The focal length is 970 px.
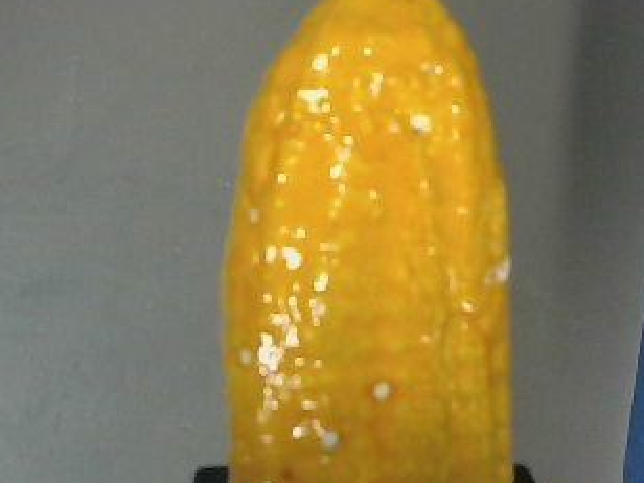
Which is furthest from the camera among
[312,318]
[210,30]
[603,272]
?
[603,272]

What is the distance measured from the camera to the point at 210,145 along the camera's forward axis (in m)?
0.297

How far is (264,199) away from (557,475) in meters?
0.224

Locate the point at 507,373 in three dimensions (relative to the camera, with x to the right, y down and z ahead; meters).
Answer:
(0.025, 0.018, 0.135)

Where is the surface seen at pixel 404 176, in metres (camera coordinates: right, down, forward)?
(0.011, -0.009, 0.127)

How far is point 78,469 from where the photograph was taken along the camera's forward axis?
1.022 feet

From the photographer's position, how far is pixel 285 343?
0.128 metres

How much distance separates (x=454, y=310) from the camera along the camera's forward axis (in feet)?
0.421

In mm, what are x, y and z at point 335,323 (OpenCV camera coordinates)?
(2, 10, 126)

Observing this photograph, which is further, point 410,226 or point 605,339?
point 605,339

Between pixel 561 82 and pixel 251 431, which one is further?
pixel 561 82

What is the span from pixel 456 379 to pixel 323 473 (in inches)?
0.83

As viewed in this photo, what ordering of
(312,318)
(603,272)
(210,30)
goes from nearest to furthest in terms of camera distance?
1. (312,318)
2. (210,30)
3. (603,272)

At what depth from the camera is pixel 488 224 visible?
0.131 meters

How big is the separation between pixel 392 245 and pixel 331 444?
2.7cm

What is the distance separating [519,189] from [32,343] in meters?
0.160

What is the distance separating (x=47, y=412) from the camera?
1.010 ft

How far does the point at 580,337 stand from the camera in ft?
1.033

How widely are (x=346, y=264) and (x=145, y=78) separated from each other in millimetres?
184

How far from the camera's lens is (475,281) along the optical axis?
5.10 inches

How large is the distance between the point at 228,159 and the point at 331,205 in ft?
0.576

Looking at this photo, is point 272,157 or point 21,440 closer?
point 272,157

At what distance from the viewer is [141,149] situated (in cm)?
29.6
